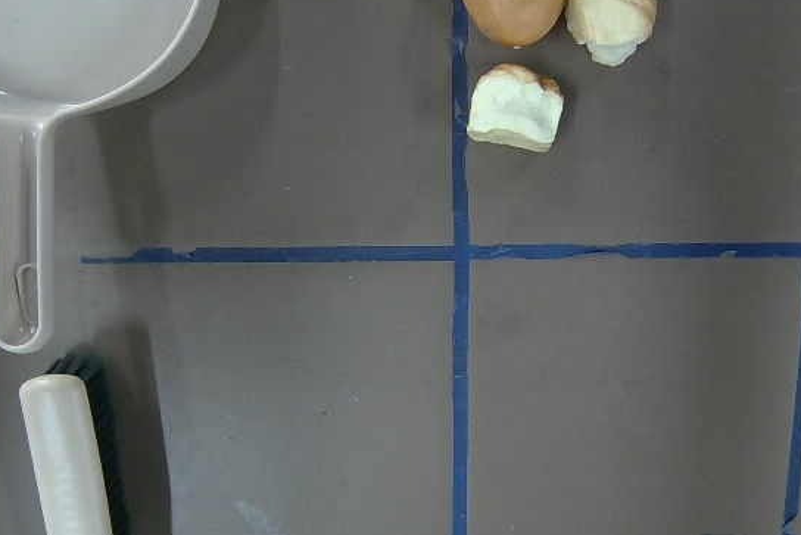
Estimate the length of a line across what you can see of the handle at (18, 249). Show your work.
Actual span ≈ 12.7 cm
Opposite edges: (17, 351), (20, 120)
Span in the image = sqrt((20 - 17)^2 + (351 - 120)^2) = 231 px
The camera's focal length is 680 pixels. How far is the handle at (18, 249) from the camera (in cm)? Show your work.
Depth = focal length * actual span / span in the image = 680 * 12.7 / 231 = 37.4 cm
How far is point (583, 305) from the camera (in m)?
0.461
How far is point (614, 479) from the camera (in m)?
0.483
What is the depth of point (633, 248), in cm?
45.5
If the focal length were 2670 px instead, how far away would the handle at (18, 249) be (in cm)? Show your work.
Depth = focal length * actual span / span in the image = 2670 * 12.7 / 231 = 146.8 cm
